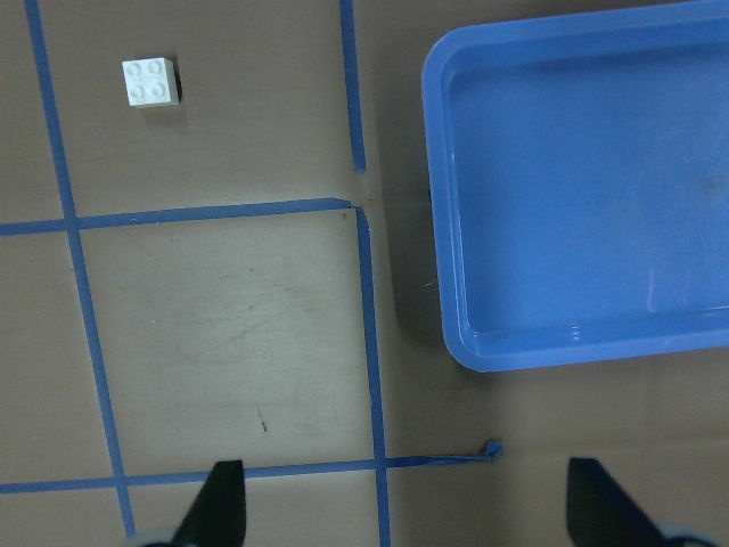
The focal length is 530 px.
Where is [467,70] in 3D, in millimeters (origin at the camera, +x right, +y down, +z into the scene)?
(78, -160, 412)

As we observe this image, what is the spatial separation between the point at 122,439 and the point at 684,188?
0.53 metres

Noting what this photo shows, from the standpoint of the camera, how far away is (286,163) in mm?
429

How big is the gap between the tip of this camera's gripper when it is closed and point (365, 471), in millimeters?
349

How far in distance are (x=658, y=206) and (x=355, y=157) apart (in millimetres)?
253

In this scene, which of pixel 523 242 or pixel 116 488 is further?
pixel 116 488

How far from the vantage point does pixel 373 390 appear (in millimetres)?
470

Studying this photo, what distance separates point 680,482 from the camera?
0.49 m

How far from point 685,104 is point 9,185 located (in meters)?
0.55

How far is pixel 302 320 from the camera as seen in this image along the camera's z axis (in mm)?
457

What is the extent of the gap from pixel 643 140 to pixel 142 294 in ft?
1.42

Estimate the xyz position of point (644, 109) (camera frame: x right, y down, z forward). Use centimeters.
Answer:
(22.0, -13.2, 41.9)

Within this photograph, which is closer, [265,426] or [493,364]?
[493,364]

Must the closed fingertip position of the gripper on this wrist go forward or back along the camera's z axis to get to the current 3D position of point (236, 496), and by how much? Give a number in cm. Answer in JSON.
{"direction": "back", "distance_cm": 2.5}

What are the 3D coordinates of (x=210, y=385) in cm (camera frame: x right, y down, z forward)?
(-13.9, 9.8, 46.9)

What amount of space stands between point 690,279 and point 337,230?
303mm

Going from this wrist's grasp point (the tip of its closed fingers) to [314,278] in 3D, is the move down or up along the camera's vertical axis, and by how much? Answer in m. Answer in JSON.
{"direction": "up", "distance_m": 0.055}

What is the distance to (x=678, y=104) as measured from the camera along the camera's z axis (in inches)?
16.47

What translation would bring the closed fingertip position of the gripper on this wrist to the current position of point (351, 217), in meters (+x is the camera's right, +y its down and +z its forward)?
(-0.026, -0.106, 0.278)

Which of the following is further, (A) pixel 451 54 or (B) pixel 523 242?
(B) pixel 523 242

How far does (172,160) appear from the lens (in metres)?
0.43

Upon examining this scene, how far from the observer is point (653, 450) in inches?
19.07

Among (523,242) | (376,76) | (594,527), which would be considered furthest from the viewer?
(523,242)

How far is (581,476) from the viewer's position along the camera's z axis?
0.14m

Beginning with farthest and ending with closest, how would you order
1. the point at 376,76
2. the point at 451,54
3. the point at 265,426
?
1. the point at 265,426
2. the point at 376,76
3. the point at 451,54

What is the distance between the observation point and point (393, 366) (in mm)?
466

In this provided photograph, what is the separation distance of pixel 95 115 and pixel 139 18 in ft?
0.27
